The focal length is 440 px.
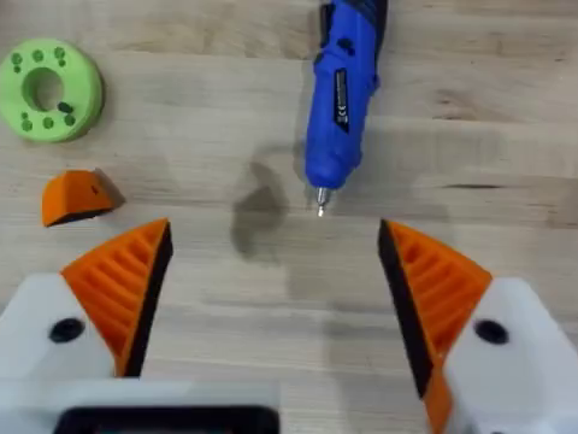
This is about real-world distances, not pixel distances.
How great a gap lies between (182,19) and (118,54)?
0.07 meters

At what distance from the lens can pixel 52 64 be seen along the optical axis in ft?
1.22

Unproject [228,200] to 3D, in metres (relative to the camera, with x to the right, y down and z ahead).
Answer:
(-0.056, -0.015, 0.406)

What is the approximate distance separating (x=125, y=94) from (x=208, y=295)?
7.91 inches

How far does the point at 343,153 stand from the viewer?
0.36 m

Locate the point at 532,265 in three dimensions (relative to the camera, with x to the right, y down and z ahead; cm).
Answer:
(22.5, 4.5, 41.6)

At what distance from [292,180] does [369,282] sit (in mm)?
120

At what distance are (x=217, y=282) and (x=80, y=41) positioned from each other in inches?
9.95

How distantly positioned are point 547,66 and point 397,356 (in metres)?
0.30

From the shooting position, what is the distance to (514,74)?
0.40 meters

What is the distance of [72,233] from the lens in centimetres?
40.7

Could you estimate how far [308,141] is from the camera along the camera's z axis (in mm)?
367

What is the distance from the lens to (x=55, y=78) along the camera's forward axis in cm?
38.8

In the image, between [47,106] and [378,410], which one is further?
[378,410]

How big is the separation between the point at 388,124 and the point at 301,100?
0.08m

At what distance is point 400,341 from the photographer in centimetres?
42.2

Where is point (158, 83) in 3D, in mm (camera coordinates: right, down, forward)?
(-119, -121, 394)

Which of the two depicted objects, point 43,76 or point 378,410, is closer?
point 43,76

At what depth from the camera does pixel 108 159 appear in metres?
0.40

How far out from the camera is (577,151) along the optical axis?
0.41 meters
